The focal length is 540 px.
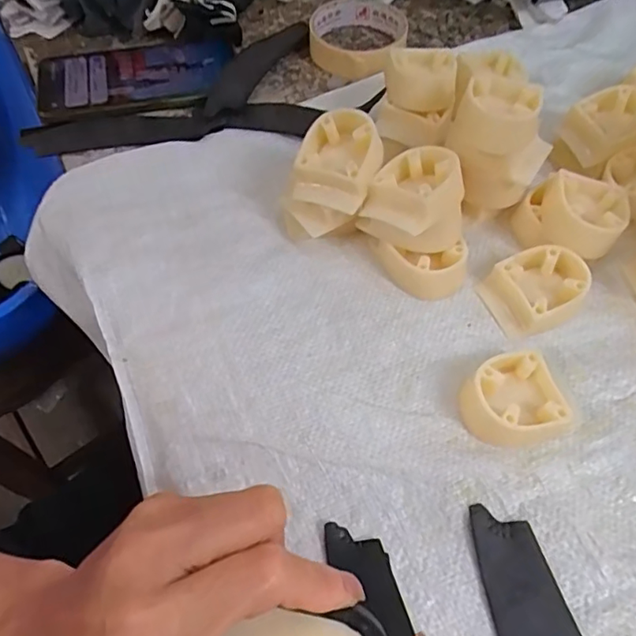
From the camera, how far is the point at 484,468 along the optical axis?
11.35 inches

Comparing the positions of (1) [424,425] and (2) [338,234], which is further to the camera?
(2) [338,234]

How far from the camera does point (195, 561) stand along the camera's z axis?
16.7 centimetres

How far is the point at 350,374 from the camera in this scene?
1.047ft

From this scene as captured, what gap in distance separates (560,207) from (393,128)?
0.128m

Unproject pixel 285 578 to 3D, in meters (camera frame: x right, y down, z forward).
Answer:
(-0.010, 0.078, 0.164)

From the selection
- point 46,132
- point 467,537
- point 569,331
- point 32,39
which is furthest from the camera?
point 32,39

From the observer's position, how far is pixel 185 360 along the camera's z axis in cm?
32.0

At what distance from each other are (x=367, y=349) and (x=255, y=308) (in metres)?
0.075

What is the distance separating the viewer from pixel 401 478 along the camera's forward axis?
0.936 feet

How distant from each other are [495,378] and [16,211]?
67.3 cm

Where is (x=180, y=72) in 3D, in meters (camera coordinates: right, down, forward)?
(-0.116, -0.206, 0.457)

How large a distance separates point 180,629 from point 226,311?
0.208m

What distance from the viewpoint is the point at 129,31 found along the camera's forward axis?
1.567 feet

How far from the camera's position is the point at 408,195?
0.323m

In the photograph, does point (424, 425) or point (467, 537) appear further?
point (424, 425)

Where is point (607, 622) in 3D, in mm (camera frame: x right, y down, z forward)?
(134, 141, 252)

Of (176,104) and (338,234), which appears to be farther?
(176,104)

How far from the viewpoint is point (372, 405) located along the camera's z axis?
1.008ft

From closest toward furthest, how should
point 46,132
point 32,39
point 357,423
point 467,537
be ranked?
point 467,537
point 357,423
point 46,132
point 32,39

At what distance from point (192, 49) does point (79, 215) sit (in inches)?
7.92

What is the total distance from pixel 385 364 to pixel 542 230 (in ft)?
0.463

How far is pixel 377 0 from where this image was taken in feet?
1.723
